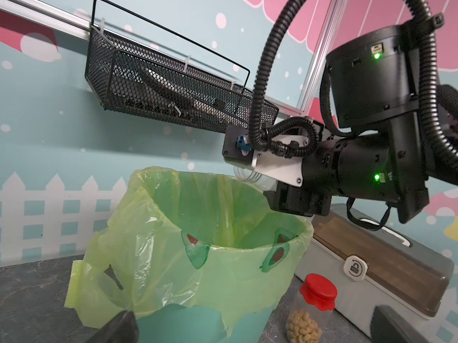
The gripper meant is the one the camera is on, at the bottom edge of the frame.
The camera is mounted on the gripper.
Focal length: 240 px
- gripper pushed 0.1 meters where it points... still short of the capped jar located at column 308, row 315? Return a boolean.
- True
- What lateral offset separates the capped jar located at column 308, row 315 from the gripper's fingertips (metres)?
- 0.110 meters right
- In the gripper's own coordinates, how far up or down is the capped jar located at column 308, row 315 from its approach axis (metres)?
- 0.324 meters down
